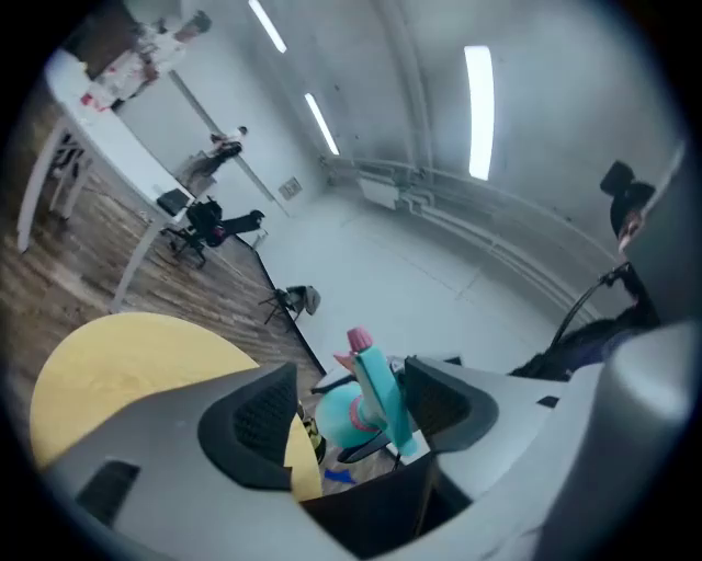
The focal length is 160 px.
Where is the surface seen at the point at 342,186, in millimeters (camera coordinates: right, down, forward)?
(-301, -2916, 4880)

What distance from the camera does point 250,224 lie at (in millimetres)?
2219

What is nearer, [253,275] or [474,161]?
[474,161]

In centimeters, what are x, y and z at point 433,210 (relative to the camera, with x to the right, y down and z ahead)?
(133.1, -110.2, 244.2)

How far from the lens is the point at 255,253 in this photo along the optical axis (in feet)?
15.698

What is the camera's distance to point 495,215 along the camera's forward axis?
2.150 meters

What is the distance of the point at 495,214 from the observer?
84.00 inches

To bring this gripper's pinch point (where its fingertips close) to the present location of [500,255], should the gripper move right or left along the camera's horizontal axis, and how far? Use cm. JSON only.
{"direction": "right", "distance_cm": 210.3}

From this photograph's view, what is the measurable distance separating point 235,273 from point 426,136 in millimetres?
4025

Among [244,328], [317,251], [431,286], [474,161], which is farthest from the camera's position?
[317,251]

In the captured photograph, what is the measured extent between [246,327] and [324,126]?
3862 mm

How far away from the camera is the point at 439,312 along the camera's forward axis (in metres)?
2.306

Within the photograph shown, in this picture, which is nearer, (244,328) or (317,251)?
(244,328)

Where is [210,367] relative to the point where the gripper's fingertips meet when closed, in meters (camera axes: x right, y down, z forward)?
(-0.412, 0.201, 0.241)

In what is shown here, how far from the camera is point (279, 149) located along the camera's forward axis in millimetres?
3585

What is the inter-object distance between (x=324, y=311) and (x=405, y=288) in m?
1.508

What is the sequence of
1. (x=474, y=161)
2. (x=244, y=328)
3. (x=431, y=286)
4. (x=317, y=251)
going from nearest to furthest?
(x=474, y=161), (x=244, y=328), (x=431, y=286), (x=317, y=251)

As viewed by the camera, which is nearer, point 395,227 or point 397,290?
point 397,290

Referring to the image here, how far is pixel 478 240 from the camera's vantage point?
2.056 m

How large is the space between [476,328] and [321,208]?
4.695m

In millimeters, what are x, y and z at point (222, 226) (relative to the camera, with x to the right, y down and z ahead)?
(-1798, -721, 1896)

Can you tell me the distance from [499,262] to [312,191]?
5313mm

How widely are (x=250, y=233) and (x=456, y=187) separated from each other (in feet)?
17.814

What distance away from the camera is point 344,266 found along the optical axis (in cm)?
333.0

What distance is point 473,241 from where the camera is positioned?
85.14 inches

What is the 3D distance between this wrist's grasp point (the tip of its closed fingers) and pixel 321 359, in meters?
2.872

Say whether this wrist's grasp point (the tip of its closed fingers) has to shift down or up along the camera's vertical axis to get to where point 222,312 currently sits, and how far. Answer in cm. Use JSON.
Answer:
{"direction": "down", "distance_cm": 35.6}
